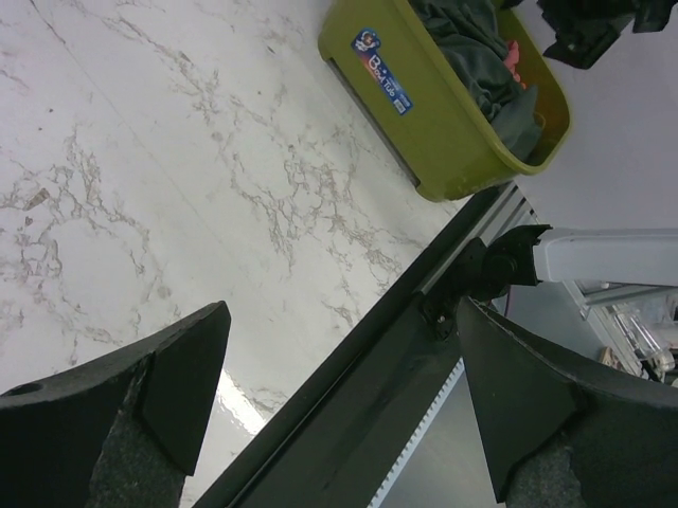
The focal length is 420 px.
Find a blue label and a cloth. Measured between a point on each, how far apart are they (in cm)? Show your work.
Blue label: pixel (366, 42), depth ≈ 55.0 cm
Cloth: pixel (462, 25), depth ≈ 59.2 cm
Difference in the image plane ≈ 14.9 cm
Depth difference = 59.2 - 55.0 = 4.2 cm
Distance = sqrt(difference in the image plane^2 + depth difference^2) = sqrt(14.9^2 + 4.2^2) = 15.5 cm
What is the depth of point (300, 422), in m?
0.444
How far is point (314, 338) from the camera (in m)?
0.480
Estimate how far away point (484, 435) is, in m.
0.120
